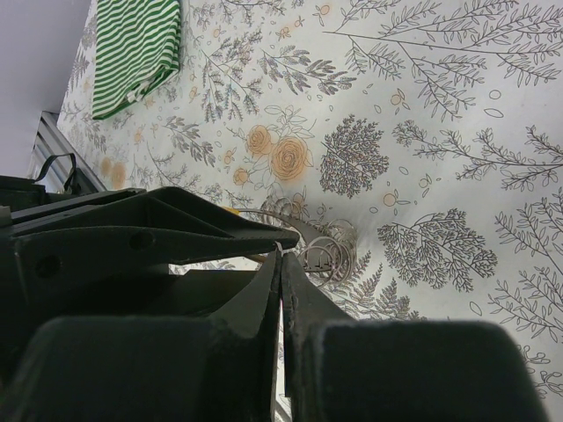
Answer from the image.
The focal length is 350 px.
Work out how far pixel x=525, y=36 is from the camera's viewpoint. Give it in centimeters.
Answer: 20 cm
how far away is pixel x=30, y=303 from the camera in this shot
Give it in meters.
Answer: 0.11 m
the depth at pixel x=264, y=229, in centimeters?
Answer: 18 cm
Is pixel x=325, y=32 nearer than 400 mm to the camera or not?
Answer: yes
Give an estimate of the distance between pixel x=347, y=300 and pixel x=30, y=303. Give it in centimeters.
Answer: 20 cm
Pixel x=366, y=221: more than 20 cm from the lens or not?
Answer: yes
